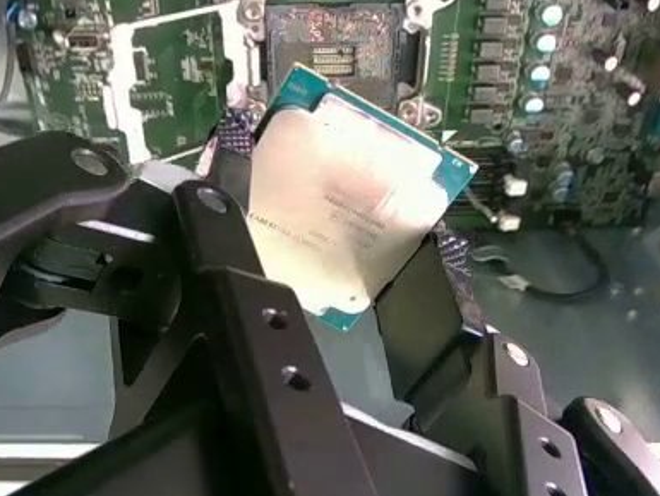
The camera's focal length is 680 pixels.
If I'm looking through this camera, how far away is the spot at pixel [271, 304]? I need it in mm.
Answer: 88
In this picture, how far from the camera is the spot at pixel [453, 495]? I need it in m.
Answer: 0.086
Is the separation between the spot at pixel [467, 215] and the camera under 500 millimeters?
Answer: yes
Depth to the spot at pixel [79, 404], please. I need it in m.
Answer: 0.248
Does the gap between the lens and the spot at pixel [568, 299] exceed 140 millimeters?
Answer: yes
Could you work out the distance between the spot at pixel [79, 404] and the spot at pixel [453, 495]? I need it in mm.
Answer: 198
